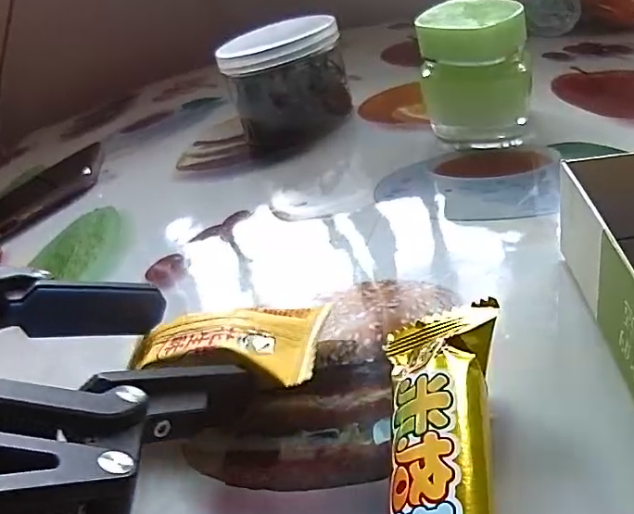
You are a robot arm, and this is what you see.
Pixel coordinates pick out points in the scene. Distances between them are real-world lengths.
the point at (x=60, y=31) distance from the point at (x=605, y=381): 64.3 centimetres
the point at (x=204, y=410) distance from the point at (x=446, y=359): 6.5 centimetres
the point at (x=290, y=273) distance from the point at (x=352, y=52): 29.2 centimetres
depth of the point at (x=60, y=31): 56.8 centimetres
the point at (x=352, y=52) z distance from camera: 45.2 centimetres
